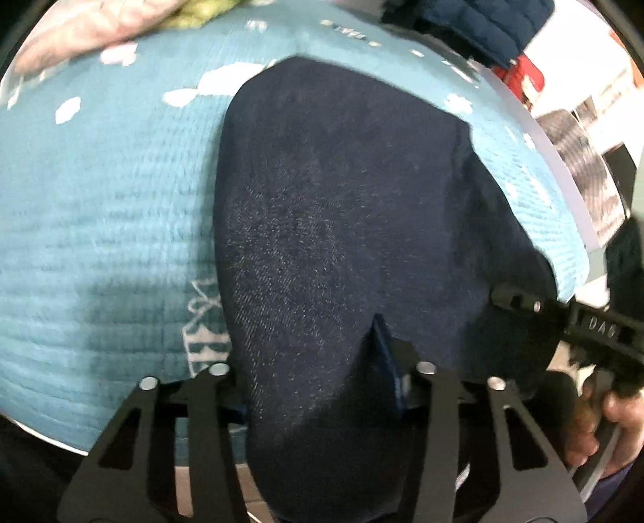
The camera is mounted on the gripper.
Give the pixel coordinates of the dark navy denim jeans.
(342, 225)
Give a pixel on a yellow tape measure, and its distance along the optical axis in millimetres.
I can't tell, because I don't see any yellow tape measure.
